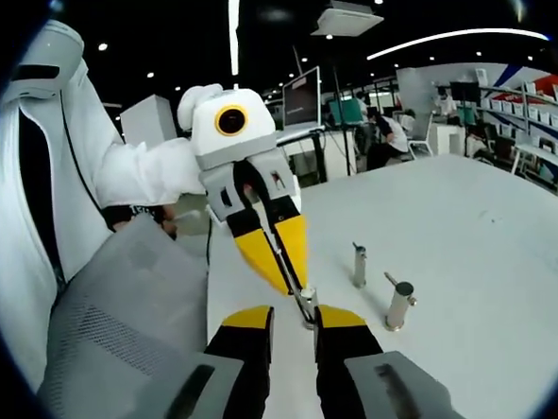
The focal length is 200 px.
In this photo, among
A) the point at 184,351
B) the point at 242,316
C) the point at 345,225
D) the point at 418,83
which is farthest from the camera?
the point at 418,83

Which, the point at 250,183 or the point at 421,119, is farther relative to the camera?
the point at 421,119

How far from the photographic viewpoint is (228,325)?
0.267ft

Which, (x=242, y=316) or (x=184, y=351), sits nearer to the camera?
(x=242, y=316)

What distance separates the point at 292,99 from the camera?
838 mm

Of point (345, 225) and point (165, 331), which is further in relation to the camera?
point (345, 225)

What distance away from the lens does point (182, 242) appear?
2.961ft

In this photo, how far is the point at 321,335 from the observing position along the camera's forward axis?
0.250 ft

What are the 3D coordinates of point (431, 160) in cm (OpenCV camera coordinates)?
(68.2, -23.0, 68.9)

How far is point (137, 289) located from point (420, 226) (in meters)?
0.49

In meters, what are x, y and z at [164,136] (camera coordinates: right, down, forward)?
(-2.628, -1.701, 3.872)

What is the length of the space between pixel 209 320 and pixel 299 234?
20.4 centimetres

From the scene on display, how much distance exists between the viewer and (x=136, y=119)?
3405 millimetres

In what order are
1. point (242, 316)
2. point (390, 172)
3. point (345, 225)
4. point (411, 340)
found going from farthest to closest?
point (390, 172)
point (345, 225)
point (411, 340)
point (242, 316)

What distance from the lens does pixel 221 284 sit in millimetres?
311

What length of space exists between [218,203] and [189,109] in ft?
0.31

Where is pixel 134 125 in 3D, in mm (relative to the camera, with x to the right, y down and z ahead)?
(-3332, -1983, 3446)

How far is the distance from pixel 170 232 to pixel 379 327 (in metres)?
0.98

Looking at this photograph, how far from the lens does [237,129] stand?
154mm

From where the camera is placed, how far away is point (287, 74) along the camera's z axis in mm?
4227

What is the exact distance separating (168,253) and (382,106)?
5993 mm

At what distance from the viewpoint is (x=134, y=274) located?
0.22 meters

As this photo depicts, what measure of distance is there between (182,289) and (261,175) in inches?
9.22
